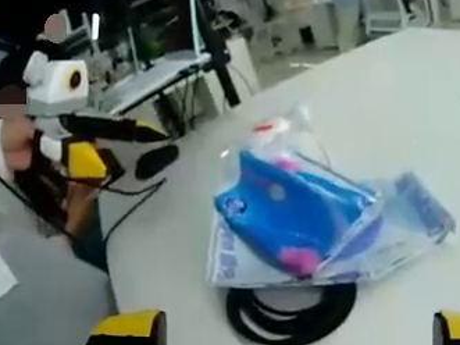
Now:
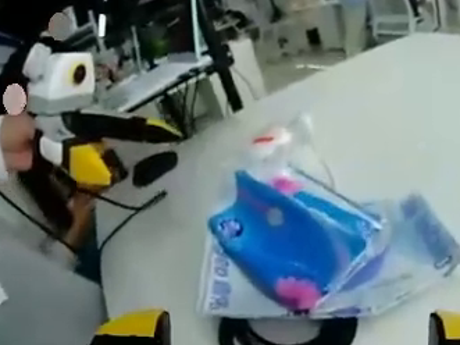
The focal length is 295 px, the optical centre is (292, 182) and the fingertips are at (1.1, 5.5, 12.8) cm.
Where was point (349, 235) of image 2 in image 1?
[346, 205]
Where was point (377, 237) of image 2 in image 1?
[372, 207]
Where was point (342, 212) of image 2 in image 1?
[339, 188]
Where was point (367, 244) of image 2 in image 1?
[363, 212]
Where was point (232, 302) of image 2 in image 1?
[238, 273]
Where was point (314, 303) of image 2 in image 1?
[316, 268]
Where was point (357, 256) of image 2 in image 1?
[353, 222]
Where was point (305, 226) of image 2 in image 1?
[305, 199]
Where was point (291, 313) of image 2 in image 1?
[294, 279]
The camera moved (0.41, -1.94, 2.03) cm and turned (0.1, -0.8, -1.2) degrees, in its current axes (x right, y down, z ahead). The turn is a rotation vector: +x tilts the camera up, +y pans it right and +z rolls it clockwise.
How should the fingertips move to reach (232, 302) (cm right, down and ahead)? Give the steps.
Match in image 1: (238, 273)
Lens distortion: too large to triangulate
Depth ≈ 21.4 cm
Right of the camera ≈ -4.7 cm
Down from the camera ≈ 9.4 cm
From the fingertips = (right, down, depth) - fingertips = (-4.7, 9.4, 21.4) - (1.1, 5.5, 12.8) = (-5.8, 3.9, 8.6) cm
Is that point where the fingertips would close? no
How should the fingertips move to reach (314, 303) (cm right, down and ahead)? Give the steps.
Match in image 1: (316, 268)
Lens distortion: too large to triangulate
Depth ≈ 19.1 cm
Right of the camera ≈ 1.5 cm
Down from the camera ≈ 8.4 cm
From the fingertips = (right, down, depth) - fingertips = (1.5, 8.4, 19.1) - (1.1, 5.5, 12.8) = (0.4, 2.9, 6.3) cm
Is that point where the fingertips would close? no
